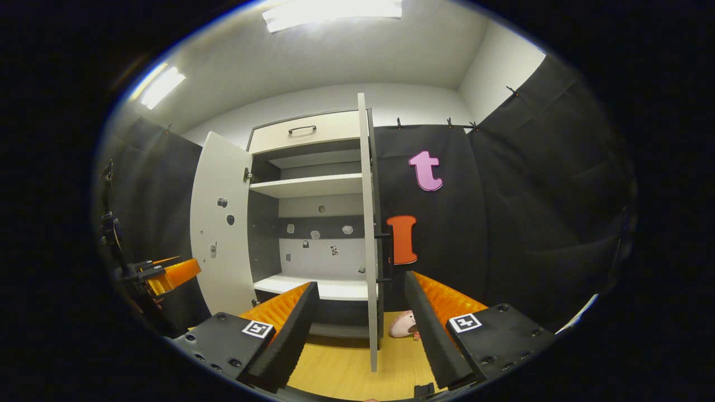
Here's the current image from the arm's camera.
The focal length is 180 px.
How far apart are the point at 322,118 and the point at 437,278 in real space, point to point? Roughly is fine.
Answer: 1.05 meters
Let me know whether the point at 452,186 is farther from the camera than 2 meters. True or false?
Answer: false
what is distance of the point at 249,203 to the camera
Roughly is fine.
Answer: 0.62 meters
